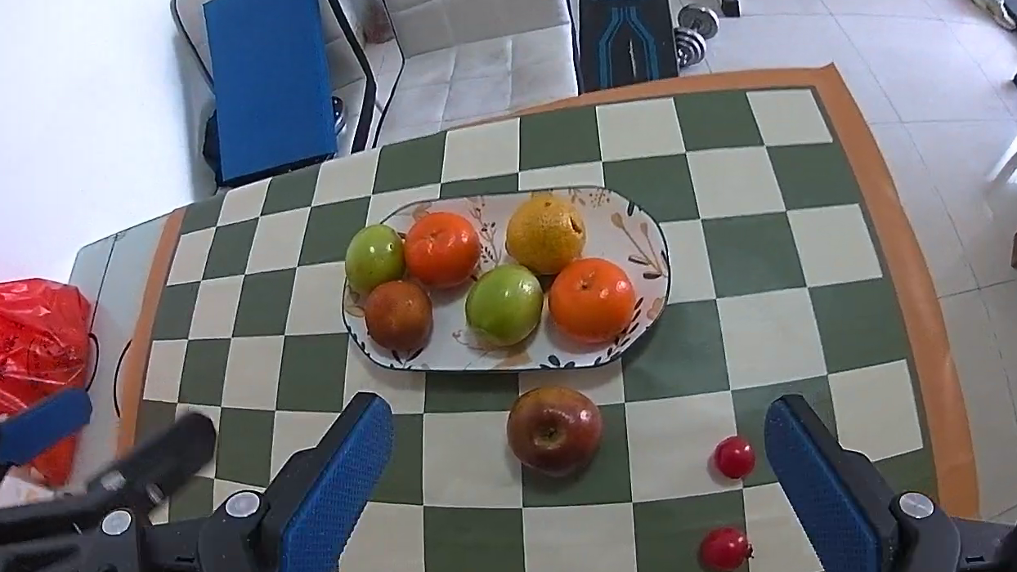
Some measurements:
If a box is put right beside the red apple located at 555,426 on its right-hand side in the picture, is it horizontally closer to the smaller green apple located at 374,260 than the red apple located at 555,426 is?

no

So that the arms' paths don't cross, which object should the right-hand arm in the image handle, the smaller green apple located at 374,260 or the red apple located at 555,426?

the red apple

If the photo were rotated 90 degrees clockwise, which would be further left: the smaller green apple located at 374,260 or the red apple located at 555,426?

the red apple

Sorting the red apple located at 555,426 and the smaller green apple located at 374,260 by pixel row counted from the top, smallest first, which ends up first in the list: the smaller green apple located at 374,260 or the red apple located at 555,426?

the smaller green apple

